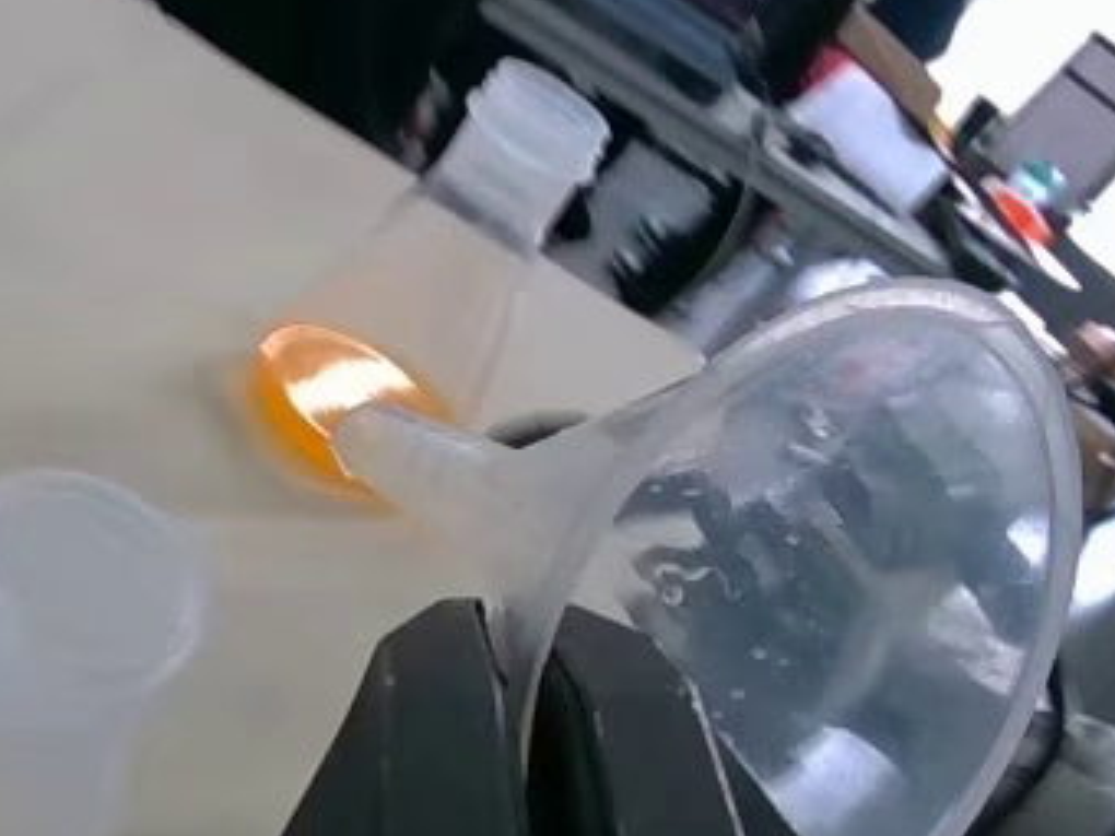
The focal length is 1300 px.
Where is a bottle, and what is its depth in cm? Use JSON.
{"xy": [408, 326], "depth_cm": 43.2}
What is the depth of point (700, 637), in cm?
14.1
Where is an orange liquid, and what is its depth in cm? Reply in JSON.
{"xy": [313, 372], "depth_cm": 43.5}
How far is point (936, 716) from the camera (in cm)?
14.6
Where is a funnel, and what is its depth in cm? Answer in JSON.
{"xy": [785, 568], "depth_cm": 13.9}
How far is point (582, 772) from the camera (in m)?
0.07
